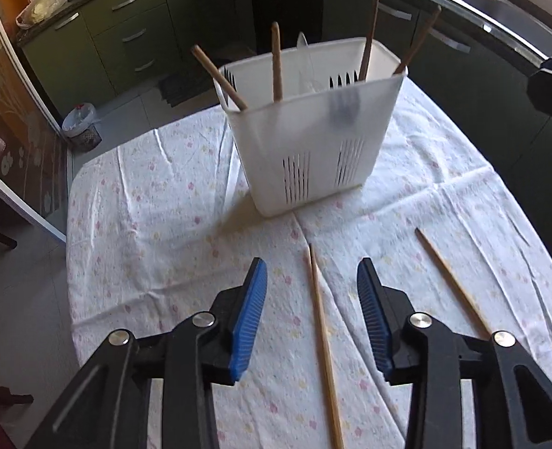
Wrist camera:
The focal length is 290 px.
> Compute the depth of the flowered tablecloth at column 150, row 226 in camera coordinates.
32.1 cm.
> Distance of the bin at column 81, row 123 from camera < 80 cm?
No.
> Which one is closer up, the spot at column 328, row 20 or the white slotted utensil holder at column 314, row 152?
The white slotted utensil holder at column 314, row 152.
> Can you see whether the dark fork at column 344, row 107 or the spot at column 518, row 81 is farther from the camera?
The spot at column 518, row 81.
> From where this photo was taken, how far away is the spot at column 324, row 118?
19.7 cm.
